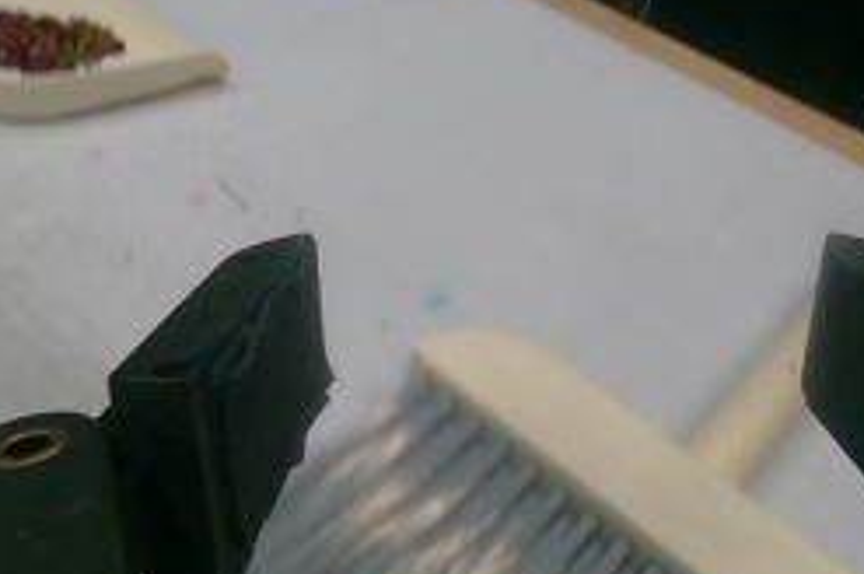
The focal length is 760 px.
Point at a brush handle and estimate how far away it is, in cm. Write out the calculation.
Position in the image: (732, 446)
Endpoints: (746, 374), (798, 416)
Size in pixels = √((798 − 746)² + (416 − 374)²) = 67 px
Actual size ≈ 2.0 cm
Distance = focal length × actual size ÷ size in pixels = 760 × 2.0 ÷ 67 = 22.7 cm
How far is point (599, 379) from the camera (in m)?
0.248
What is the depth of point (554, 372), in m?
0.213
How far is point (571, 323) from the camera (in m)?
0.266
